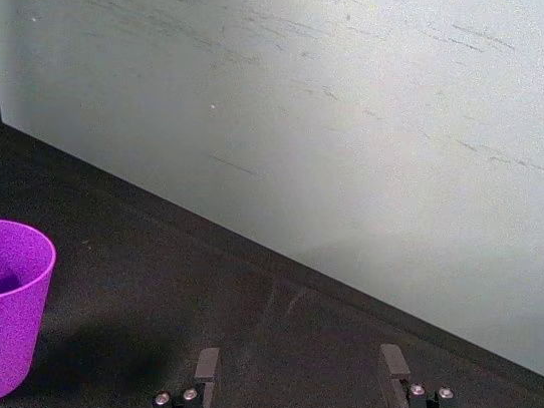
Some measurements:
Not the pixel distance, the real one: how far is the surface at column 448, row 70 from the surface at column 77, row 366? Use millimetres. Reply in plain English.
In the real scene, the surface at column 448, row 70 and the surface at column 77, row 366 are separated by 600 mm, point to point.
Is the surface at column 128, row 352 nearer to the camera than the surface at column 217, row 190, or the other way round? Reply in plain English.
Between the surface at column 217, row 190 and the surface at column 128, row 352, the one more in the foreground is the surface at column 128, row 352.
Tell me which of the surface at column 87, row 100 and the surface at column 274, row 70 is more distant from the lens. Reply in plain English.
Checking the surface at column 87, row 100 against the surface at column 274, row 70, the farther from the camera turns out to be the surface at column 87, row 100.
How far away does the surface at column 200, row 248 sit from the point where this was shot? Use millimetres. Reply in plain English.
By my estimate, the surface at column 200, row 248 is 401 mm from the camera.
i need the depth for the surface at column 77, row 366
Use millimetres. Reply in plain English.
The camera sees the surface at column 77, row 366 at a depth of 273 mm.
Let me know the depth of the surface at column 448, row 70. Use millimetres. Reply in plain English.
The z-distance from the camera to the surface at column 448, row 70 is 592 mm.
